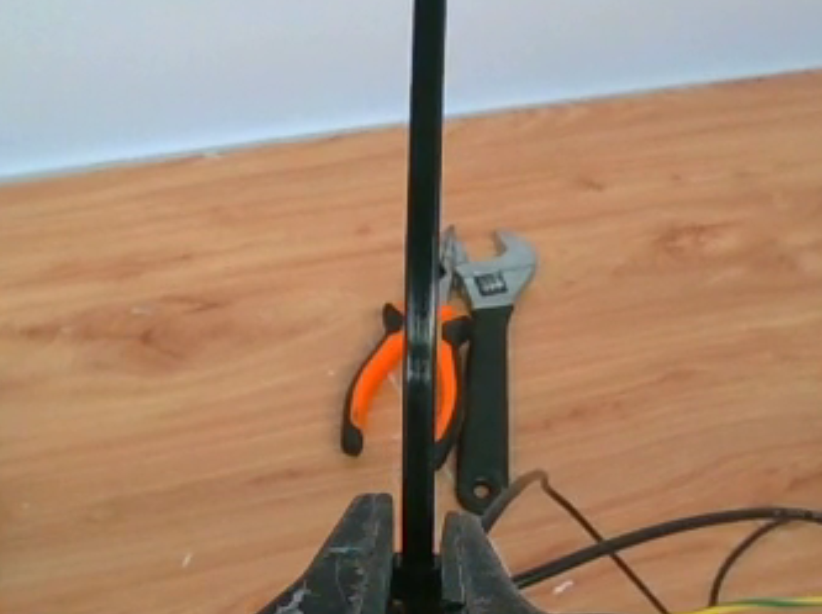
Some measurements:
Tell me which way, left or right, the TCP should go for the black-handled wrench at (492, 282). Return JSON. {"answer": "right"}
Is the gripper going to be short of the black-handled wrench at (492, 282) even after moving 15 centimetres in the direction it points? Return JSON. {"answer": true}
